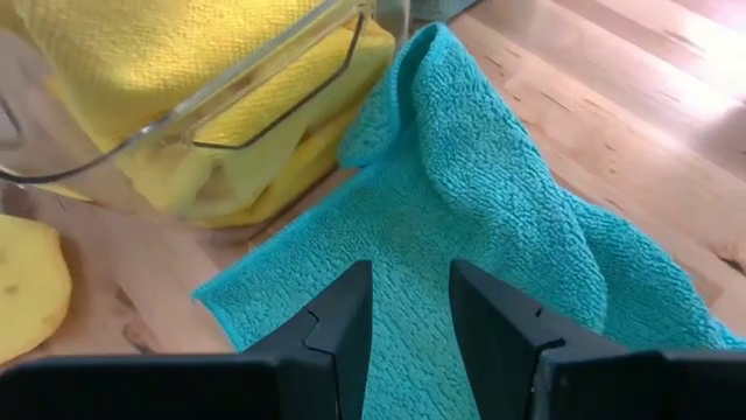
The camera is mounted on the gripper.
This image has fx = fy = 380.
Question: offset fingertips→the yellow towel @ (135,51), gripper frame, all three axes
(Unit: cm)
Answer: 8.4 centimetres left, 6.1 centimetres up and 2.8 centimetres forward

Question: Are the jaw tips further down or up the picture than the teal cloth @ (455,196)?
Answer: Down

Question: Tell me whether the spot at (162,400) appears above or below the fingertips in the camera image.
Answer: Below

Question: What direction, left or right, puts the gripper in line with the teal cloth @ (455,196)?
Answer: Right

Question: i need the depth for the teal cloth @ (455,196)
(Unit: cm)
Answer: 18.3 centimetres

